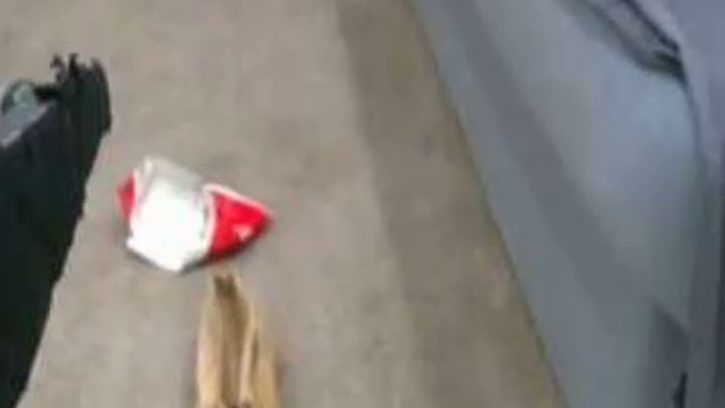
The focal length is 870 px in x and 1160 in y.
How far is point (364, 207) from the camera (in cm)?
100.8
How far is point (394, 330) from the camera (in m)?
0.858
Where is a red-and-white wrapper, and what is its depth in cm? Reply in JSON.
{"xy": [186, 218], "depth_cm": 92.9}
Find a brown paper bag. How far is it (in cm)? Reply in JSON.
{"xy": [237, 396], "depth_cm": 74.0}
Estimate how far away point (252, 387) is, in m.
0.743
